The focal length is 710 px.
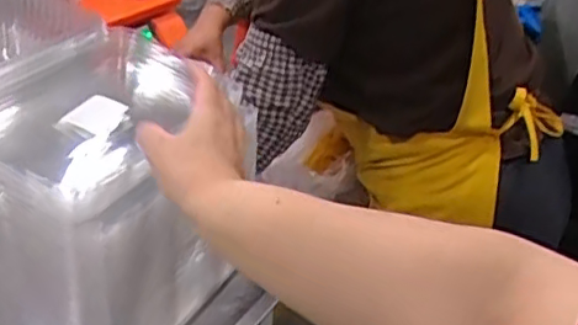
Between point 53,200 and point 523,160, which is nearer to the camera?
point 53,200

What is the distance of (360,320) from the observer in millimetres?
423

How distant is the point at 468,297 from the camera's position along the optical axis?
37.4 centimetres

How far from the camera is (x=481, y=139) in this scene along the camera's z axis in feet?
2.757

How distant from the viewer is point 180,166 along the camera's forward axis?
0.513m

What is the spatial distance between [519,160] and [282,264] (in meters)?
0.503

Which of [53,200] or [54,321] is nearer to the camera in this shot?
[53,200]

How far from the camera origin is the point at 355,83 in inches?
32.07

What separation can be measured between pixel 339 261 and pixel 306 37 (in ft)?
1.468

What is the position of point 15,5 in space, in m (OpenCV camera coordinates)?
(-0.323, -0.186, 0.823)

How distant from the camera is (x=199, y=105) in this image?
1.844 feet

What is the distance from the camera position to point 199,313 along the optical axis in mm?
741

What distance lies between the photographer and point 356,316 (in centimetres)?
42.5

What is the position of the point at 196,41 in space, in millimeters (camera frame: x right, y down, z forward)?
(-160, -210, 1225)

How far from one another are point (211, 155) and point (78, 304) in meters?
0.209

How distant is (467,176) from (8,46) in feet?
1.890

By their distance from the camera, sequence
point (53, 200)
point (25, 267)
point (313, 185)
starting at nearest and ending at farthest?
point (53, 200), point (25, 267), point (313, 185)

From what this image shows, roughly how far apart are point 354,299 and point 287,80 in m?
0.449

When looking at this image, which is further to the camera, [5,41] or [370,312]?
[5,41]

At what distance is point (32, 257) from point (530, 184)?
0.591 meters

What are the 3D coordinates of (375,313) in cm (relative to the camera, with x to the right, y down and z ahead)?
(5.0, 8.8, 41.3)

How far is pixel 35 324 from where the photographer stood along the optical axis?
2.133 ft

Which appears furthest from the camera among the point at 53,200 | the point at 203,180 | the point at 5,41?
the point at 5,41
